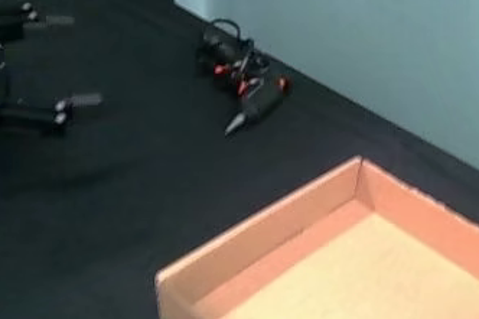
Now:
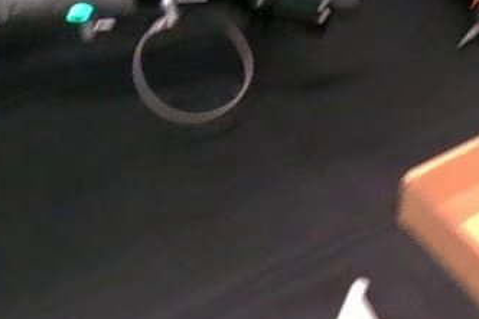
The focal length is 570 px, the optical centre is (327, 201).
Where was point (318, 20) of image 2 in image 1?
[54, 124]
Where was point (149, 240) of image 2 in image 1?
out of view
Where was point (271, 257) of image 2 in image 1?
out of view
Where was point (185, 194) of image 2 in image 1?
out of view
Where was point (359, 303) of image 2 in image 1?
out of view
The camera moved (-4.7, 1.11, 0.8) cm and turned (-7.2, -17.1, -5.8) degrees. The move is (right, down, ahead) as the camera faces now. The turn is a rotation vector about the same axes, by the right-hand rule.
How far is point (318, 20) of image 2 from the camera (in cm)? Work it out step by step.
Same point in image 1: (54, 124)
Lens distortion: small
Corrected for the turn = (54, 124) rotated by (7.2, 17.1, 5.8) degrees = (249, 42)
Parallax in x = 249 - 318 = -69 px
Pixels from centre = 249 - 327 = -78 px
Depth = (focal length · move right - pixels from centre · move ahead) / parallax = (570 · (-4.7) - (-78) · 0.8) / (-69) = (-2679 - (-62.4)) / (-69) = -2616.6 / (-69) = 37.9 cm
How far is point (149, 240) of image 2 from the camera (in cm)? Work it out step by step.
Same point in image 1: out of view, so can't triangulate
Estimated depth ≈ 36.4 cm
